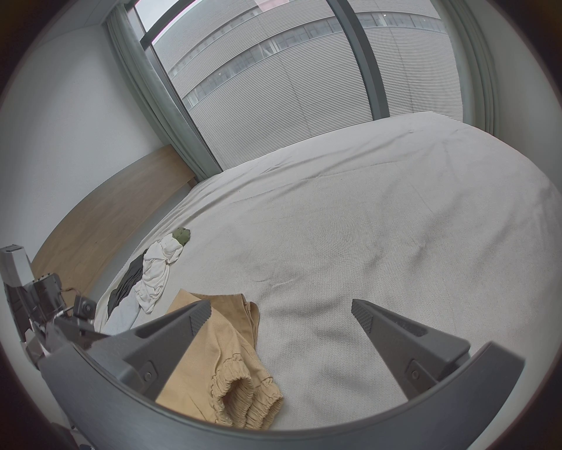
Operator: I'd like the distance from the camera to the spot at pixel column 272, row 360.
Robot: Looks like 13.9 cm.
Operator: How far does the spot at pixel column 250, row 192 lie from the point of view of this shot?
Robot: Estimated at 53.9 cm.
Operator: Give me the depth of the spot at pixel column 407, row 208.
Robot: The spot at pixel column 407, row 208 sits about 20.8 cm away.
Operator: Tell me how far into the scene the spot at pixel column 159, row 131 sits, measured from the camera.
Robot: 97.8 cm, roughly.
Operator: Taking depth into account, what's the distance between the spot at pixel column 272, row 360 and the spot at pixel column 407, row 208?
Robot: Somewhere around 29.9 cm.
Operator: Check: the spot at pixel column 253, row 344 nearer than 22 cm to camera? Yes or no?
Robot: yes
